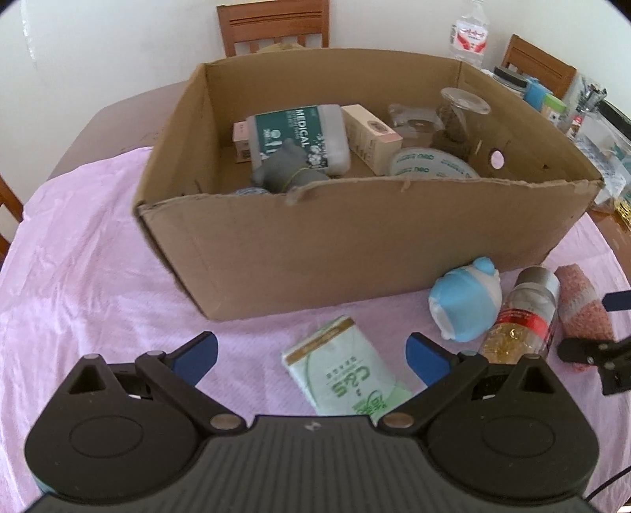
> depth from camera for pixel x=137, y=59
725 mm
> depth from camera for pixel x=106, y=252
213 mm
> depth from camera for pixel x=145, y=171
108 mm
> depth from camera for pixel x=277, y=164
193 mm
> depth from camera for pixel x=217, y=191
245 mm
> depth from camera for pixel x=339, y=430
56 mm
